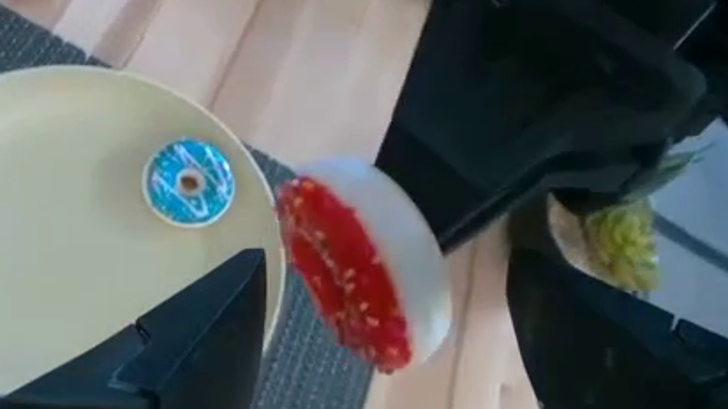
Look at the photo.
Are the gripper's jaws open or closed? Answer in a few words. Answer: They're spread open.
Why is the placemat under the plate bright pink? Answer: It isn't pink; it's dark grey.
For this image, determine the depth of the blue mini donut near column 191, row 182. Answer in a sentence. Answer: The camera depth at the blue mini donut near column 191, row 182 is 307 mm.
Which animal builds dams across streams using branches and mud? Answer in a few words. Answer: The beaver
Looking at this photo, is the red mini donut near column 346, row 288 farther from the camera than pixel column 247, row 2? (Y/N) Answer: N
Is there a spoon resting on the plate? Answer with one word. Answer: No
